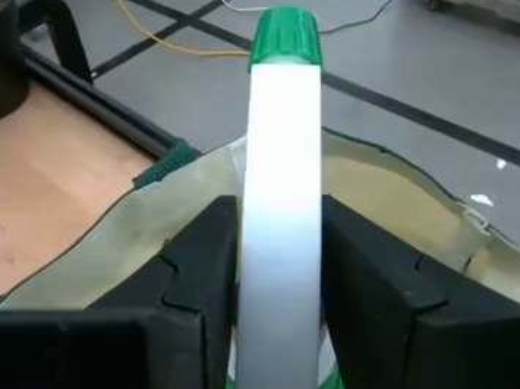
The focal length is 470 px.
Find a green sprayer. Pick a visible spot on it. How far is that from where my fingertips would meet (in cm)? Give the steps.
Where the fingertips would meet: pixel (270, 212), depth ~ 10.9 cm
Green sprayer: pixel (283, 183), depth ~ 8.8 cm
Ahead = object depth - fingertip depth = 8.8 - 10.9 = -2.1 cm
Right of the fingertips ~ 0.0 cm
Down from the fingertips ~ -0.9 cm
Distance = sqrt(ahead**2 + right**2 + down**2) = sqrt((-2.1)**2 + 0.0**2 + (-0.9)**2) = 2.3 cm
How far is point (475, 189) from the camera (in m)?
1.362
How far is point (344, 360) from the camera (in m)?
0.082
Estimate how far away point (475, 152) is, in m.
1.466
